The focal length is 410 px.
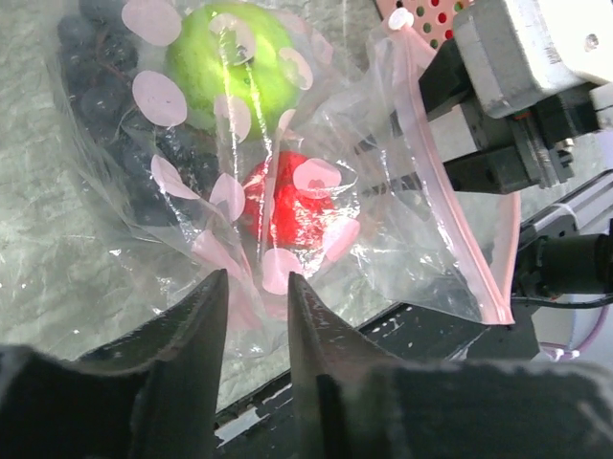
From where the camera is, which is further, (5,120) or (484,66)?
(5,120)

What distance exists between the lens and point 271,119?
0.216 meters

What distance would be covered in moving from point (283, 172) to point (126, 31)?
0.329 ft

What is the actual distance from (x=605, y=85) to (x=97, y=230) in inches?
9.37

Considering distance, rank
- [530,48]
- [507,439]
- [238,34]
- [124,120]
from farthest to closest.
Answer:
[238,34] → [124,120] → [530,48] → [507,439]

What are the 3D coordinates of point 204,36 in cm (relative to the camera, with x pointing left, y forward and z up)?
(5.0, 19.7, 9.4)

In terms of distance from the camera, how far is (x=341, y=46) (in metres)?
0.356

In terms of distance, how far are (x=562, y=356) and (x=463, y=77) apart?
0.419 m

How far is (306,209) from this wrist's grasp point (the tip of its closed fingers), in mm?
87

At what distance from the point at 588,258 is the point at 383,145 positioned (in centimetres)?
30.6

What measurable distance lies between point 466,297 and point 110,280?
0.205 m

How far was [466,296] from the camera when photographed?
0.806 ft

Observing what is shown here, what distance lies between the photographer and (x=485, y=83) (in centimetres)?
15.4

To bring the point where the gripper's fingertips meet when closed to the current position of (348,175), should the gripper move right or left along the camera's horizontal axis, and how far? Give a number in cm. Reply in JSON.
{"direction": "right", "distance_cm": 4.1}

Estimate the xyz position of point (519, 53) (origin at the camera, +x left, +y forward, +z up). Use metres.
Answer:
(-0.069, 0.140, 0.058)

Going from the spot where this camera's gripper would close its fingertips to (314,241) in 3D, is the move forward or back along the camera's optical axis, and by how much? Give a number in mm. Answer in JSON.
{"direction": "forward", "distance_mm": 85}

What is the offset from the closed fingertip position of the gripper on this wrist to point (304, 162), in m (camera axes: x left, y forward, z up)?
(-0.016, 0.081, 0.056)

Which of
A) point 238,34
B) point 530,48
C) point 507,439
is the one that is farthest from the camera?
point 238,34

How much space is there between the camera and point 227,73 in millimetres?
201

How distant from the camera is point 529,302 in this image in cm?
44.9

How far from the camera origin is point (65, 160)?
0.220 metres

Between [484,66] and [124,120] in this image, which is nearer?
[484,66]

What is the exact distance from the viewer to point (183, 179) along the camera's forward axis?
0.595 feet

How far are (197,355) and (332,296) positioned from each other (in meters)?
0.235

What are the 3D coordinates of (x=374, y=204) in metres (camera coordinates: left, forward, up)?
(-0.040, 0.252, 0.015)

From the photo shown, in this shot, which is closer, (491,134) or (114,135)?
(114,135)

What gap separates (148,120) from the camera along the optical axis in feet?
0.568
